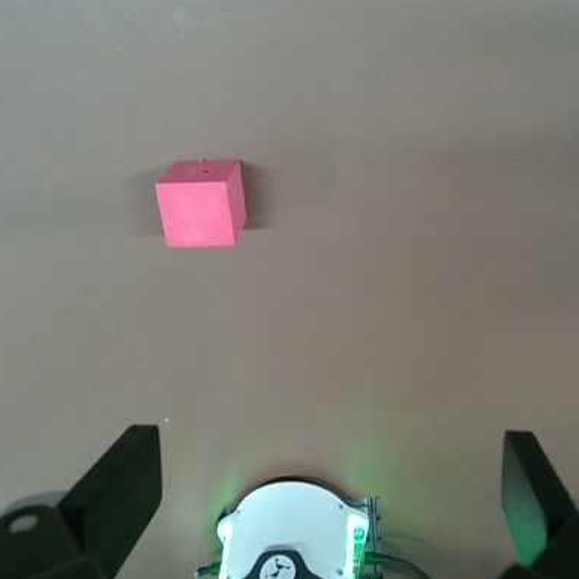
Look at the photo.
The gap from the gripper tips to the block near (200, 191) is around 36.1 centimeters.
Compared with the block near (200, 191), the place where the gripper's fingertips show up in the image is lower.
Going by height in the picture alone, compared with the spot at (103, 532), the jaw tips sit higher.
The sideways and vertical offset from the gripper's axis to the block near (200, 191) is 13.1 centimeters to the left and 7.7 centimeters up.
